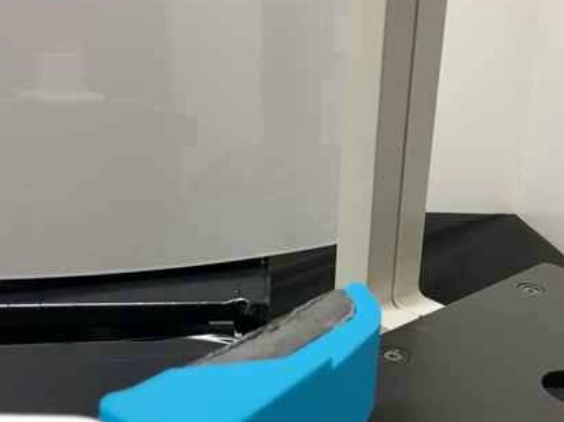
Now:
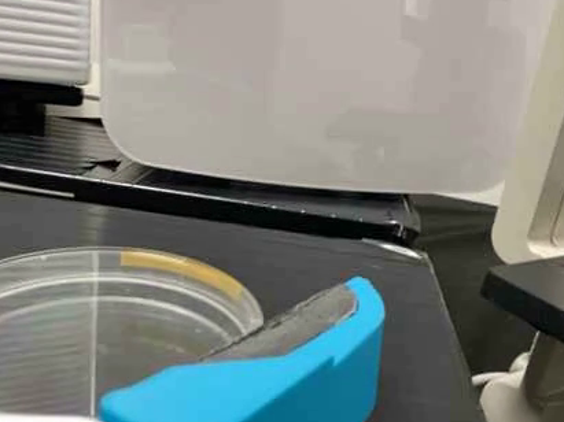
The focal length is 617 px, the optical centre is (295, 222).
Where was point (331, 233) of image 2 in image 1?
[173, 322]
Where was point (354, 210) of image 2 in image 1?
[198, 291]
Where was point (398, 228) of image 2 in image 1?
[245, 305]
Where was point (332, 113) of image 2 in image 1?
[158, 191]
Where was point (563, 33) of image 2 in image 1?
[355, 92]
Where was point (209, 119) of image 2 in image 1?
[17, 221]
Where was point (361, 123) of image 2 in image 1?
[193, 196]
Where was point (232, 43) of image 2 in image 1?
[25, 137]
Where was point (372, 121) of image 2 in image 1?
[204, 192]
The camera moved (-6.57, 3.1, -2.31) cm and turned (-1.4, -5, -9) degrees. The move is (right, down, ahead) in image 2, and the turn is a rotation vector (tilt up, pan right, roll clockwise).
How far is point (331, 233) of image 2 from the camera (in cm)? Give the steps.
In image 1: (173, 322)
Lens distortion: small
With the camera's turn undone = (173, 322) rotated by (1.4, 5, 9) degrees = (216, 290)
Shift in x = 216 − 331 = -115 px
Pixels from centre = 216 − 295 = -79 px
Depth = (focal length × move right − pixels from centre × move ahead) / shift = (617 × (-6.57) − (-79) × (-2.31)) / (-115) = (-4053.69 − 182.49) / (-115) = -4236.18 / (-115) = 36.8 cm
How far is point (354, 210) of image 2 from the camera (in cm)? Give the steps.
In image 1: (198, 291)
Lens distortion: small
With the camera's turn undone = (198, 291) rotated by (1.4, 5, 9) degrees = (244, 264)
Shift in x = 244 − 354 = -110 px
Pixels from centre = 244 − 295 = -51 px
Depth = (focal length × move right − pixels from centre × move ahead) / shift = (617 × (-6.57) − (-51) × (-2.31)) / (-110) = (-4053.69 − 117.81) / (-110) = -4171.5 / (-110) = 37.9 cm
